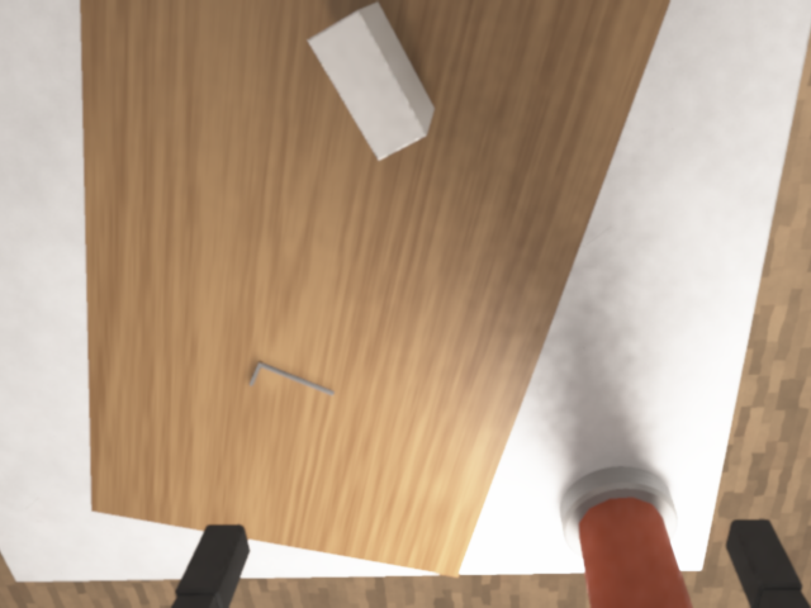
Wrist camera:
Compared with the jaws, the hex key is off to the left.
For the fingers to line up with the box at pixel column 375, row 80, the hand should shift 4.9 centimetres left.
Of the spot at pixel column 615, row 10 and the spot at pixel column 8, row 98, the fingertips are closer to the spot at pixel column 615, row 10.
The along-axis distance from the fingertips to the hex key works out to 28.1 centimetres.
Aiming the tool tip at the spot at pixel column 352, row 84 without moving forward requires 6.0 centimetres left and 4.4 centimetres up.
Looking down the gripper's axis, the fingertips are behind the box by 22.3 centimetres.
